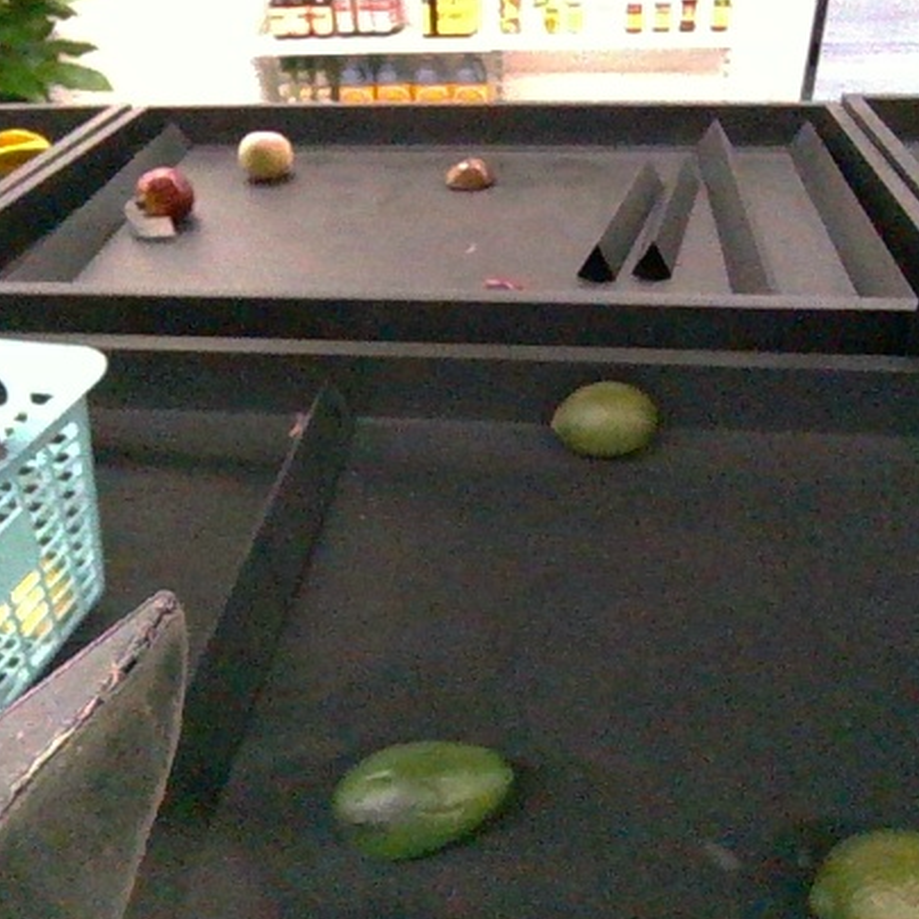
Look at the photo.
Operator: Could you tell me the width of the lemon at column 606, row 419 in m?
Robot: approx. 0.09 meters
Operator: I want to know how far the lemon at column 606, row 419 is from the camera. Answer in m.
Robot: approx. 0.79 meters
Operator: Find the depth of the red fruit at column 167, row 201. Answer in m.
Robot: approx. 1.21 meters
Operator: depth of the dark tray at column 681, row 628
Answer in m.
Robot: approx. 0.64 meters
